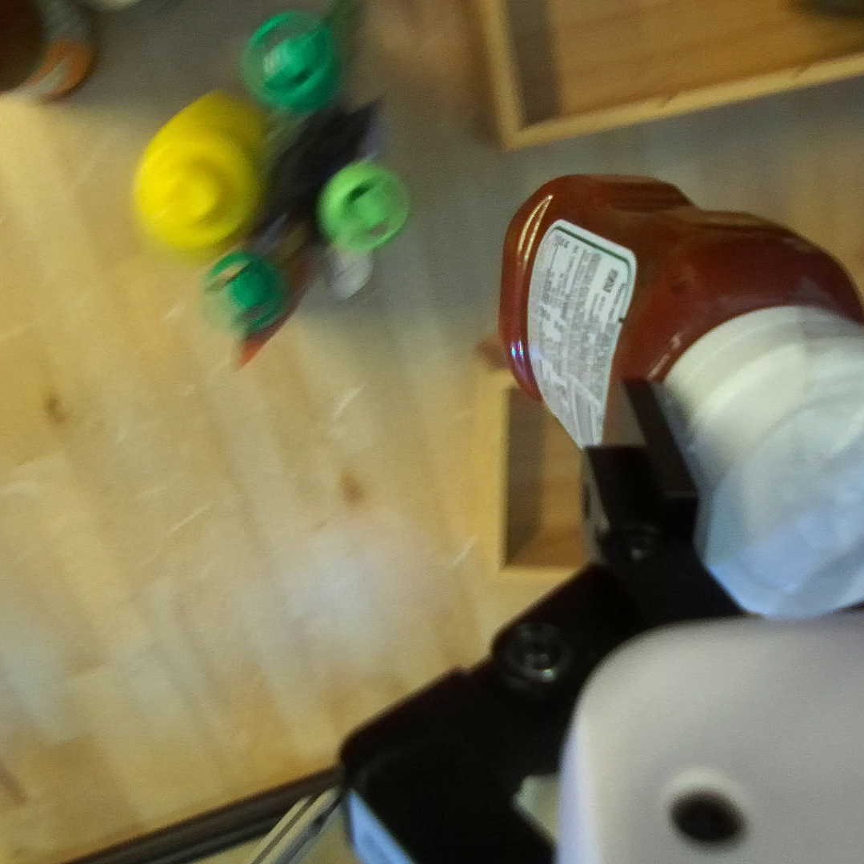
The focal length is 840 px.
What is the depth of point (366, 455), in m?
0.513
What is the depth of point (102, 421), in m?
0.474
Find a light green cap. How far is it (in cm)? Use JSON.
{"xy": [362, 208], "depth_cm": 31.8}
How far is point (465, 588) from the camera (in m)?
0.558
